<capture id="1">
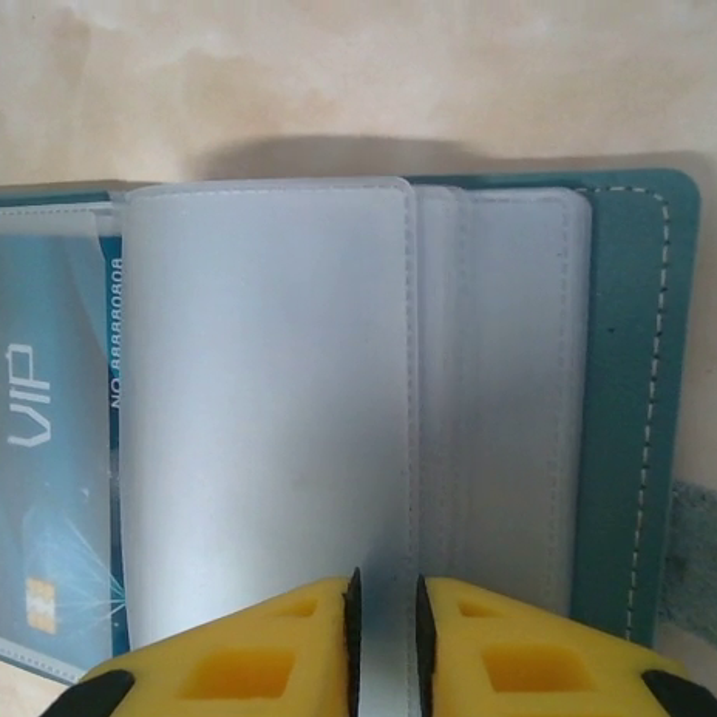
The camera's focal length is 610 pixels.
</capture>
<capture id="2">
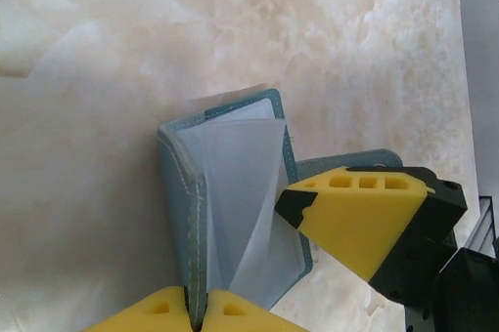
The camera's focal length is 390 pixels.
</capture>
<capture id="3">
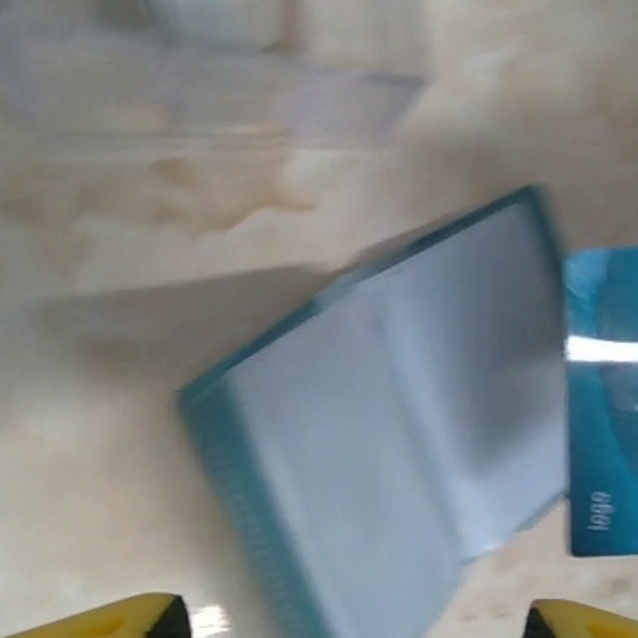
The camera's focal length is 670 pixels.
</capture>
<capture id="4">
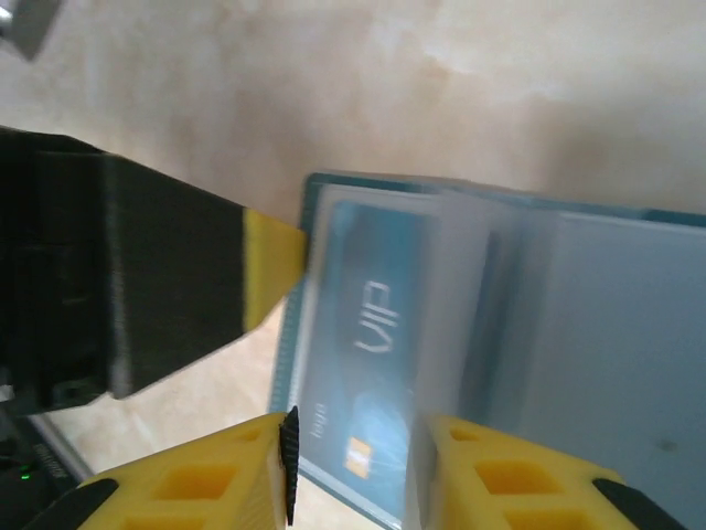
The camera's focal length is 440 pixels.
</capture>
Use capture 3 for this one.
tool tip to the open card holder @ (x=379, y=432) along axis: 9.5 cm
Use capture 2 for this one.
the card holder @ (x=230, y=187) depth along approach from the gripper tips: 7.7 cm
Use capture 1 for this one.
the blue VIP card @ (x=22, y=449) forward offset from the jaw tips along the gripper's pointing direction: 3.6 cm
